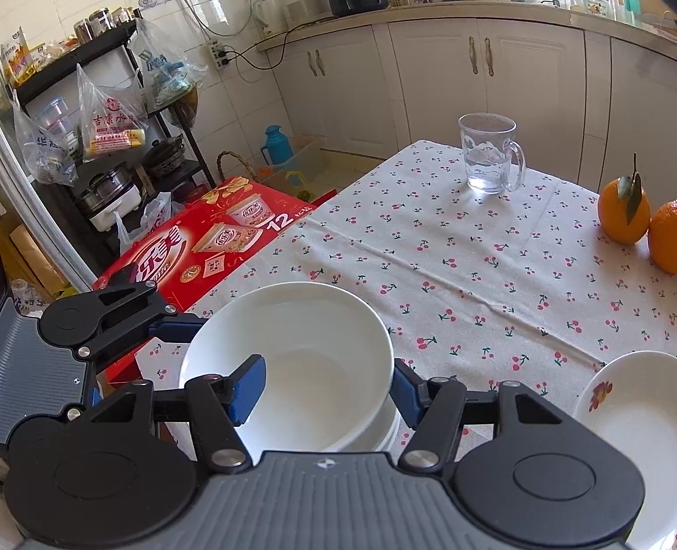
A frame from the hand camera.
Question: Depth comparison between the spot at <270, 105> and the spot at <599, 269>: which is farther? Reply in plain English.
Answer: The spot at <270, 105> is deeper.

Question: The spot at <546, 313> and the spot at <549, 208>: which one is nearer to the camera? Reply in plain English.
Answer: The spot at <546, 313> is nearer the lens.

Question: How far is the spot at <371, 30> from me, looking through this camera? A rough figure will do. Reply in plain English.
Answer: It's roughly 1059 mm from the lens.

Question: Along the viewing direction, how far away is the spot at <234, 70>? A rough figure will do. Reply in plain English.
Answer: It's 1451 mm away.

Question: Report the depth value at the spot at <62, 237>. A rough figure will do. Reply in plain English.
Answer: It's roughly 650 mm from the lens.

